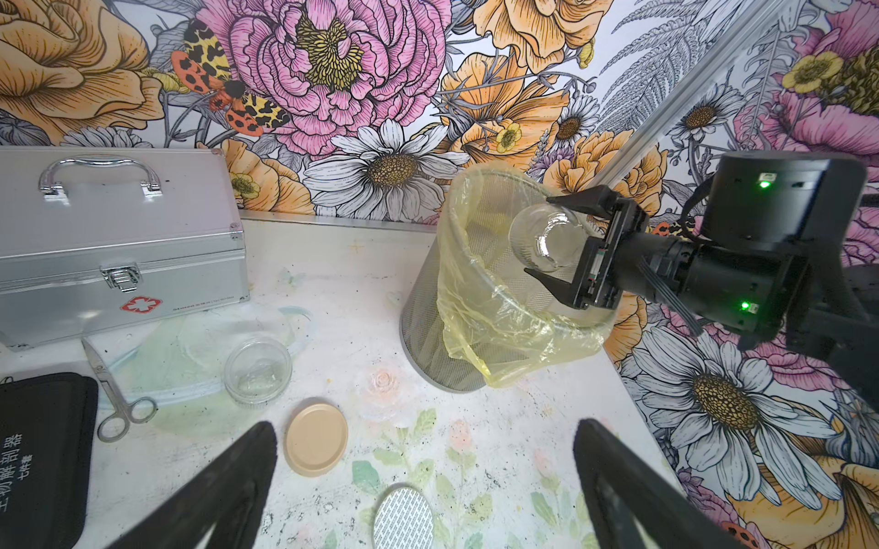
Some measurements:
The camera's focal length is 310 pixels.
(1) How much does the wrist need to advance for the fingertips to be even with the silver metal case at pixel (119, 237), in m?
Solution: 0.246 m
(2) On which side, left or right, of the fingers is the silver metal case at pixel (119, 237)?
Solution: left
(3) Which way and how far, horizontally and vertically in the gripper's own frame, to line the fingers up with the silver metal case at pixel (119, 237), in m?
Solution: 0.334 m left; 0.036 m down
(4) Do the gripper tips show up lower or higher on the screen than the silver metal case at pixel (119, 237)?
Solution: lower
